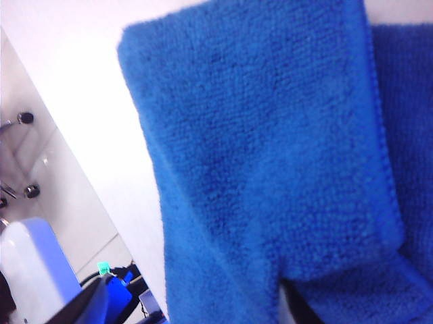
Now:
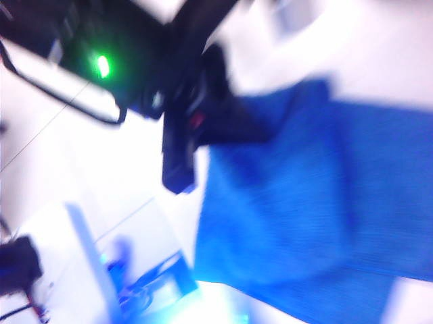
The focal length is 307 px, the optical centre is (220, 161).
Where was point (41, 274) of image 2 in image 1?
[17, 307]
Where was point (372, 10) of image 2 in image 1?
out of view
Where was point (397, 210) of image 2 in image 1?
out of view
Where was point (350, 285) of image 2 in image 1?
out of view
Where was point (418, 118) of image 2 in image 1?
out of view
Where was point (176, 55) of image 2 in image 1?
out of view
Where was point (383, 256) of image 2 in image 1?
out of view
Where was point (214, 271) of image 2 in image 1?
out of view
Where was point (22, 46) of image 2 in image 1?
moved
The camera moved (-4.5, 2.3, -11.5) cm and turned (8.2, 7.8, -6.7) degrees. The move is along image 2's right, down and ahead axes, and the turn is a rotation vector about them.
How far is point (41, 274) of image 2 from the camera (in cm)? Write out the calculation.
Same point in image 1: (17, 307)
Lens distortion: small
With the camera's turn undone = (17, 307) rotated by (-8.2, -7.8, 6.7) degrees = (-94, 354)
Shift in x = -94 - 41 = -135 px
Pixels from centre = -94 - 220 = -314 px
Depth = (focal length × move right - pixels from centre × move ahead) / shift = (307 × (-4.5) - (-314) × (-11.5)) / (-135) = (-1381.5 - 3611) / (-135) = -4992.5 / (-135) = 37.0 cm
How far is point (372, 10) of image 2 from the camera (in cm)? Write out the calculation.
Same point in image 1: out of view, so can't triangulate
Estimated depth ≈ 23.7 cm
